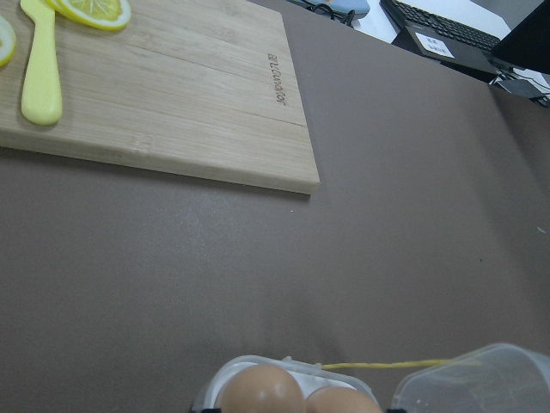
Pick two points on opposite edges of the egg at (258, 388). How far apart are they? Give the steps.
Actual size ≈ 3.7 cm
Edge pixels: (222, 388), (300, 388)
Size in the image = 300 − 222 = 78 px
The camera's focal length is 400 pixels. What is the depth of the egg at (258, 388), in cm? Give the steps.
Distance from the camera = focal length × actual size / size in the image = 400 × 3.7 / 78 = 19.0 cm
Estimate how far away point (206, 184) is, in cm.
29.9
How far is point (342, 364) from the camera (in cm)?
26.8
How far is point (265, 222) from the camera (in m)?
0.304
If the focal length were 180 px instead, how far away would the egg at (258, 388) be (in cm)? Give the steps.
Distance from the camera = focal length × actual size / size in the image = 180 × 3.7 / 78 = 8.5 cm
